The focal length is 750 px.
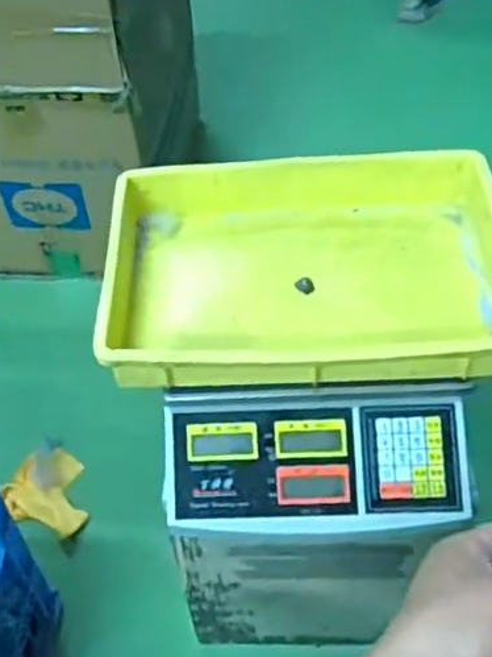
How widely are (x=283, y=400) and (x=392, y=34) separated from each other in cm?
166.8

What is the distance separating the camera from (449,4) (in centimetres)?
197.4

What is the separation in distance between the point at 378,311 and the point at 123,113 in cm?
58.9

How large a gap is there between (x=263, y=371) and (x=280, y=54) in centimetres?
169.2

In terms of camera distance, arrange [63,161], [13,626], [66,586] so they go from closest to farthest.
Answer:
[13,626] → [66,586] → [63,161]

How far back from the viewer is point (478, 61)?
1.976 meters

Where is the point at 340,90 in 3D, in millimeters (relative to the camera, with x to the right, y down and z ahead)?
(264, -671, 2103)

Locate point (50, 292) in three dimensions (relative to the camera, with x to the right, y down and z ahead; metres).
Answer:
(-0.362, -0.066, 1.372)

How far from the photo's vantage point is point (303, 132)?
2.125 meters

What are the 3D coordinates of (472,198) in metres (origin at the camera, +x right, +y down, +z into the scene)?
(0.210, -0.121, 0.703)

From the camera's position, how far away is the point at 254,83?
213.1 centimetres

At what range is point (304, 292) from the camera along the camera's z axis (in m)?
0.702

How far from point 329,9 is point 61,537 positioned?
1637 millimetres

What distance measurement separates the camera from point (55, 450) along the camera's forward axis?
1.182 m

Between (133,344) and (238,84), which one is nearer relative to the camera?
(133,344)

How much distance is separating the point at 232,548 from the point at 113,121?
65.6 centimetres

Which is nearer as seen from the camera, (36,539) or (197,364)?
(197,364)

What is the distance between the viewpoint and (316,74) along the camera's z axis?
2.105 meters

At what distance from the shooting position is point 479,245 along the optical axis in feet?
2.336

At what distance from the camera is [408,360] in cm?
62.6

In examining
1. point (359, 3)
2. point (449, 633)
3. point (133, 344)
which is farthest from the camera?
point (359, 3)

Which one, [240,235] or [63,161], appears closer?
[240,235]

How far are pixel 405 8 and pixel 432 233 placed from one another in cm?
148.9
